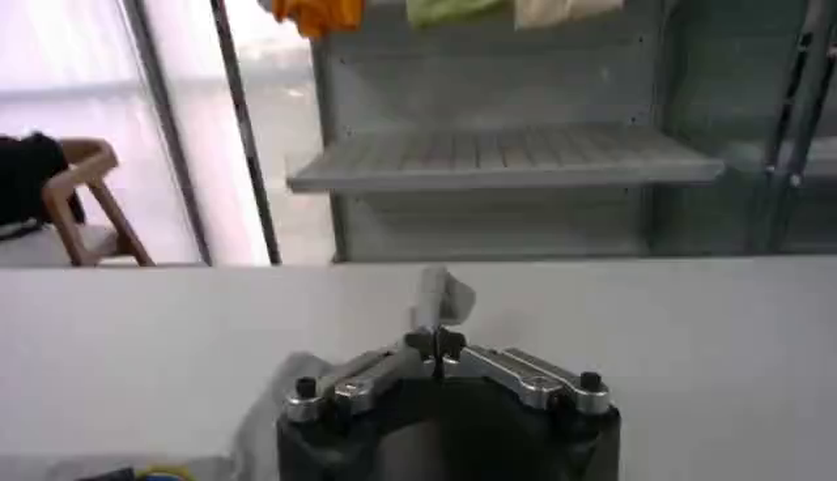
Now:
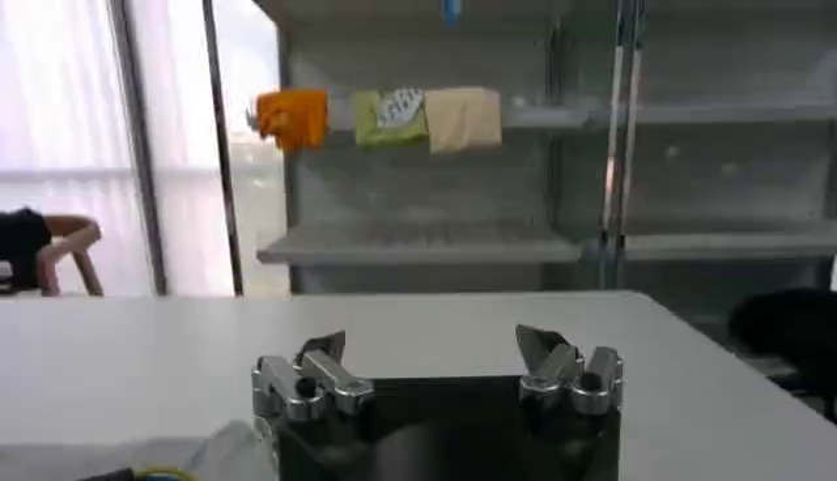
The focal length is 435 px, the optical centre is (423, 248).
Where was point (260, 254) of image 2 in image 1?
[291, 182]
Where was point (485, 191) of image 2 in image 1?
[574, 85]
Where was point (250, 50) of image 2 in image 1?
out of view
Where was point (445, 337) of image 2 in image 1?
[632, 385]
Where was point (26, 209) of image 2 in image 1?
[37, 134]
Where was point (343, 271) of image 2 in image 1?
[393, 194]
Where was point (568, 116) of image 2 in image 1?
out of view
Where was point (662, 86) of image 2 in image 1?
out of view
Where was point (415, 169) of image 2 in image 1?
[480, 59]
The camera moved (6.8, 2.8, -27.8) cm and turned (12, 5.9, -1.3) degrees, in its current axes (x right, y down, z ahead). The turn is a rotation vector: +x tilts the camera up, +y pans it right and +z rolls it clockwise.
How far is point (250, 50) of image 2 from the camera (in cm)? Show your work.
Same point in image 1: out of view, so can't triangulate
Estimated depth ~ 165.6 cm
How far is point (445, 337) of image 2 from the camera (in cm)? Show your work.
Same point in image 1: (632, 385)
Lens distortion: small
Without the rotation = (632, 385) rotated by (-12, -5.9, 1.3) degrees = (591, 490)
Shift in y = 490 - 337 = 153 px
Pixels from centre = 490 - 248 = 242 px
Depth = (focal length * move down - pixels from centre * move ahead) / shift = (435 * 2.8 - 242 * (-27.8)) / 153 = (1218 - (-6727.6)) / 153 = 7945.6 / 153 = 51.9 cm
